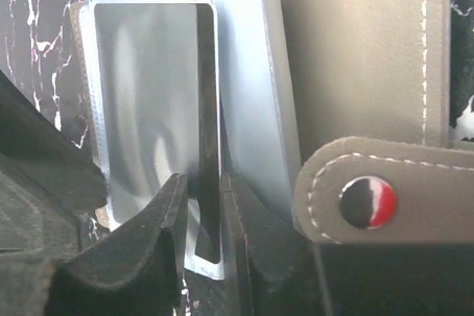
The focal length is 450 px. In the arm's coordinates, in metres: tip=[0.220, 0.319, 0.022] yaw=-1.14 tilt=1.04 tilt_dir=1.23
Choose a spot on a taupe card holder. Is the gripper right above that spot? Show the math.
Taupe card holder: pixel (396, 185)
Going straight down, the gripper lands at: (211, 180)
Offset right in the picture ~ 0.069 m
Offset up in the picture ~ 0.020 m
Picture right, in the arm's axes = (cos(yaw), sin(yaw)) = (cos(-1.14), sin(-1.14)) = (0.418, -0.909)
Picture up, in the arm's axes = (-sin(yaw), cos(yaw)) = (0.909, 0.418)
Move = offset right * picture right + offset up * picture up = 0.069 * (0.418, -0.909) + 0.020 * (0.909, 0.418) = (0.047, -0.054) m
New position = tip + move = (0.220, 0.319) + (0.047, -0.054) = (0.267, 0.265) m
Length of the move = sqrt(0.047**2 + (-0.054)**2) = 0.072 m
Lined up (within 0.02 m)? 0.072 >= 0.02, so no
